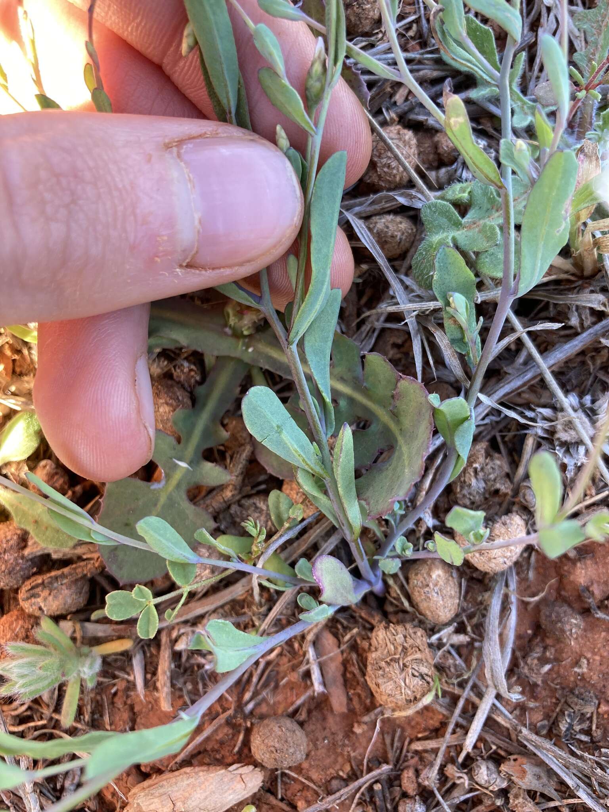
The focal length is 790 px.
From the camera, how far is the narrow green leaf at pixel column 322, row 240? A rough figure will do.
I'd say 3 inches.
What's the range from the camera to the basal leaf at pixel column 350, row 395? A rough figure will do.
It's 4 inches away.
